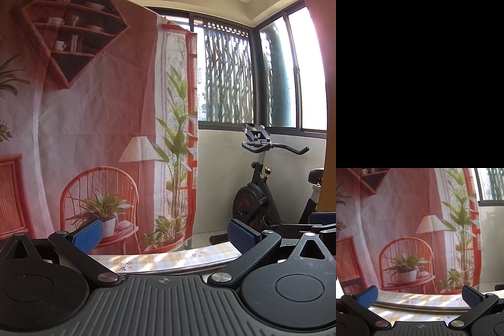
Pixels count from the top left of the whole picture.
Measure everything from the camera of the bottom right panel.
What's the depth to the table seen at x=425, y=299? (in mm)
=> 667mm
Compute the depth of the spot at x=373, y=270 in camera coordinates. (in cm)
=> 84.2cm
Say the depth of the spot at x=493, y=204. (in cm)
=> 125.2cm
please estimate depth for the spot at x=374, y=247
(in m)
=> 0.810m
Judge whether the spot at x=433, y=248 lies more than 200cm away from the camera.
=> no
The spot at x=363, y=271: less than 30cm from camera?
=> no
